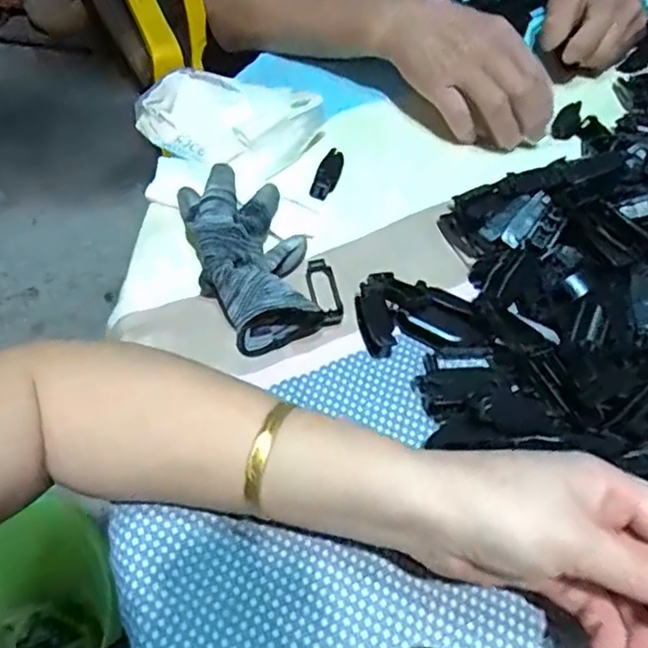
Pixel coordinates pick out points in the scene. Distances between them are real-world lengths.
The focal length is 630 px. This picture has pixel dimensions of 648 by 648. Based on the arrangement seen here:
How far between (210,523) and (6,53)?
2.525 metres

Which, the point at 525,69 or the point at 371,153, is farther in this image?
the point at 371,153

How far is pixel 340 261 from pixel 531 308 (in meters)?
0.127

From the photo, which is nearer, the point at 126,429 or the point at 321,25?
the point at 126,429

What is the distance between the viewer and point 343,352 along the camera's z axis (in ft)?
1.342

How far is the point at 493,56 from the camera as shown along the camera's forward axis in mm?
504

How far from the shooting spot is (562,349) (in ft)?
1.333

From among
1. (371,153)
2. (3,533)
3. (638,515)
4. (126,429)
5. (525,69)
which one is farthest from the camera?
(3,533)

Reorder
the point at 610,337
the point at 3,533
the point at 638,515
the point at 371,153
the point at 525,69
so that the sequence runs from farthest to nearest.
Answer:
the point at 3,533 > the point at 371,153 > the point at 525,69 > the point at 610,337 > the point at 638,515

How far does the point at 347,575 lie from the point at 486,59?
1.304 ft

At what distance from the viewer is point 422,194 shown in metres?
0.559

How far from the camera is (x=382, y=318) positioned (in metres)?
0.409

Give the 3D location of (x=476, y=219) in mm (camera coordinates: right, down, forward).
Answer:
(110, -78, 474)

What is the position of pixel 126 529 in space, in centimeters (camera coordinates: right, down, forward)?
(-10.3, 10.5, 32.9)

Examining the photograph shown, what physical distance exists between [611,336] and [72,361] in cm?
31.2

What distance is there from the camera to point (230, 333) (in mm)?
407

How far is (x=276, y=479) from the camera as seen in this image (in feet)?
0.935

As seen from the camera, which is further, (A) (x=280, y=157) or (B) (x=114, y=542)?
(A) (x=280, y=157)

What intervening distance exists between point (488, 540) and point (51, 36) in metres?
2.785

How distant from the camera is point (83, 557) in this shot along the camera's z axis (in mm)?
918

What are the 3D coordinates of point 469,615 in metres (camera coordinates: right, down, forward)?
(0.067, 0.136, 0.326)

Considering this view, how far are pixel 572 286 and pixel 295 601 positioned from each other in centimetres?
24.4

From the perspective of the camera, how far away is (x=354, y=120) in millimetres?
572
